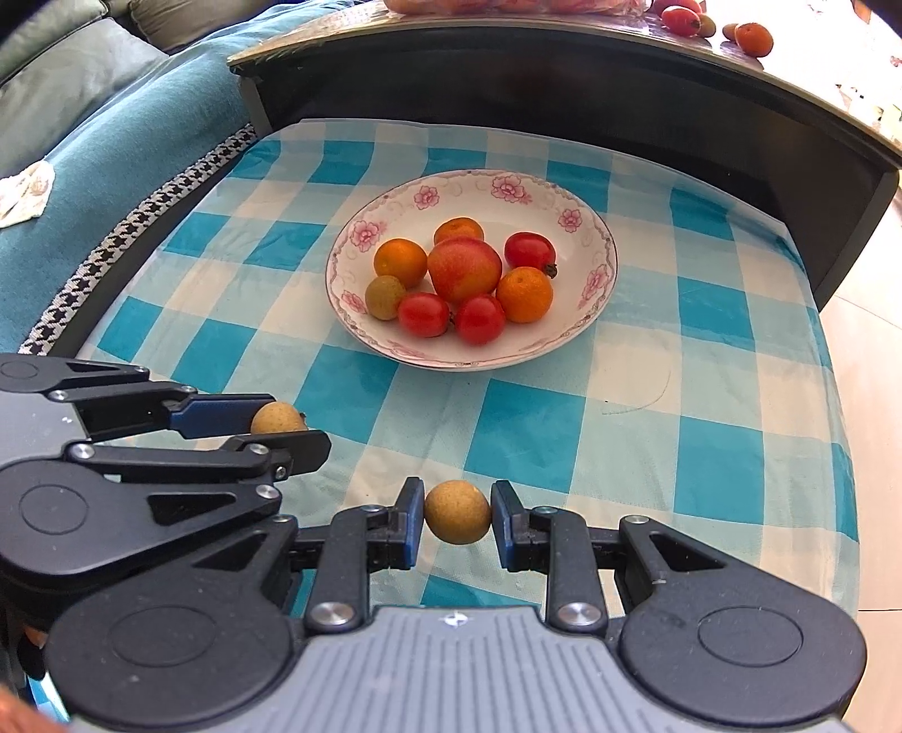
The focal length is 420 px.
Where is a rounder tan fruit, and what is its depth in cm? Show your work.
Location: (455, 510)
Opposite edges: (457, 480), (457, 544)
Apparent size = 544 - 480 = 64 px
Real size ≈ 2.2 cm
Depth = focal length * real size / apparent size = 420 * 2.2 / 64 = 14.4 cm
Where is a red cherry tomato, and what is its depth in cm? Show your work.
Location: (424, 314)
Opposite edges: (398, 315), (449, 315)
Apparent size = 449 - 398 = 51 px
Real size ≈ 2.9 cm
Depth = focal length * real size / apparent size = 420 * 2.9 / 51 = 23.9 cm
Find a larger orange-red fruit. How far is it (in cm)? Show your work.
Location: (465, 268)
Opposite edges: (431, 279), (498, 255)
Apparent size = sqrt((498 - 431)^2 + (279 - 255)^2) = 71 px
Real size ≈ 4.2 cm
Depth = focal length * real size / apparent size = 420 * 4.2 / 71 = 24.8 cm
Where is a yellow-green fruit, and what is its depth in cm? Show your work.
Location: (387, 291)
Opposite edges: (375, 317), (392, 275)
Apparent size = sqrt((392 - 375)^2 + (317 - 275)^2) = 45 px
Real size ≈ 2.7 cm
Depth = focal length * real size / apparent size = 420 * 2.7 / 45 = 25.2 cm
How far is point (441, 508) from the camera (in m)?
0.13
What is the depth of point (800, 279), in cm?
24.7
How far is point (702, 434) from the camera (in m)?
0.20
